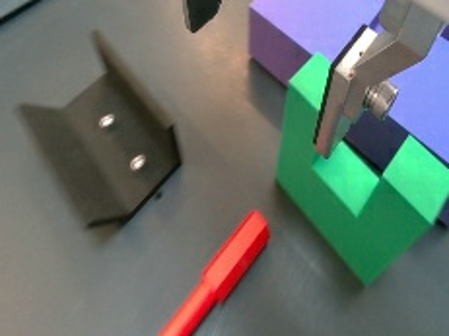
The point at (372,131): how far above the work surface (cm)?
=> 3.0
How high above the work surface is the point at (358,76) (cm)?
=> 16.5
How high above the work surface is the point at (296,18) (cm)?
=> 5.3
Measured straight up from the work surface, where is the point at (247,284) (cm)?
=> 0.0
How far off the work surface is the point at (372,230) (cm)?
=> 5.7
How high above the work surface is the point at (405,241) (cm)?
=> 7.4
